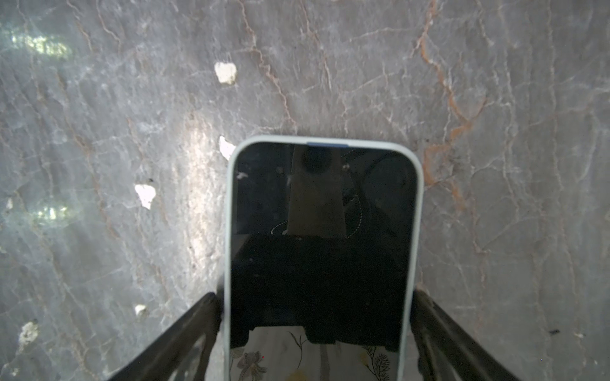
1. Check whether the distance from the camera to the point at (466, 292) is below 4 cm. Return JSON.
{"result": false}
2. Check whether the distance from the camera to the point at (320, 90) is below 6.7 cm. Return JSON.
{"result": false}
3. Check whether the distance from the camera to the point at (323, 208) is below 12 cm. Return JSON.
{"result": true}
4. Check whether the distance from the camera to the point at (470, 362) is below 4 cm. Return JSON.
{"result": false}
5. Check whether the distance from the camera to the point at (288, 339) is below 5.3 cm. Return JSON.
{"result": false}
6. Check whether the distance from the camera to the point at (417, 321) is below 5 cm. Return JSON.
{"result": false}
